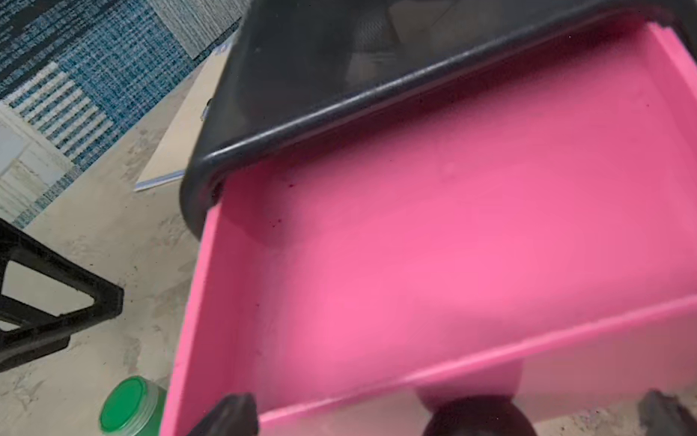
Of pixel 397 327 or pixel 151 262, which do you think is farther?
pixel 151 262

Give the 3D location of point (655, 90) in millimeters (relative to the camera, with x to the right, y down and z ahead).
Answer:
(107, -41, 157)

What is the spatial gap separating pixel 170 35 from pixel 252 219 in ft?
2.179

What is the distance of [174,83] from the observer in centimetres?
80.8

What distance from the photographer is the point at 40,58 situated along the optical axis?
701 millimetres

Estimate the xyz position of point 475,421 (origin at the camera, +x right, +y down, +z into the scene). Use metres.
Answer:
(0.030, 0.043, 0.120)

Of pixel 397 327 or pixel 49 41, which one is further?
pixel 49 41

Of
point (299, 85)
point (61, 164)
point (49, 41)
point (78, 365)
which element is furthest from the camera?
point (61, 164)

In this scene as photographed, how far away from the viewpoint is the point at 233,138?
18.3 cm

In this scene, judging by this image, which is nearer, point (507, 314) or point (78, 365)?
point (507, 314)

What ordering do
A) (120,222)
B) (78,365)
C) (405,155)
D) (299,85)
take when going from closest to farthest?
(299,85) → (405,155) → (78,365) → (120,222)

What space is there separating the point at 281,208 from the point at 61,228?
1.645ft

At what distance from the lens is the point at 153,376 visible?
425 mm

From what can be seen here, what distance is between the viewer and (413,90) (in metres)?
0.158

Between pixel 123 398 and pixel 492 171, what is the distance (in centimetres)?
29.6

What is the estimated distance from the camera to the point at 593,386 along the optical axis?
0.415 ft

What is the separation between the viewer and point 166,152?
634 millimetres

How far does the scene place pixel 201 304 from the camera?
17.0 centimetres

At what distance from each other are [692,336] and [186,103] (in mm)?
669

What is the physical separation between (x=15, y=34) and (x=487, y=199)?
0.703 meters

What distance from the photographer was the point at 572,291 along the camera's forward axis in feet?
0.466

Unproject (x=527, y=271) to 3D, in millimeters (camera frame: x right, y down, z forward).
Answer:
(56, 15, 153)
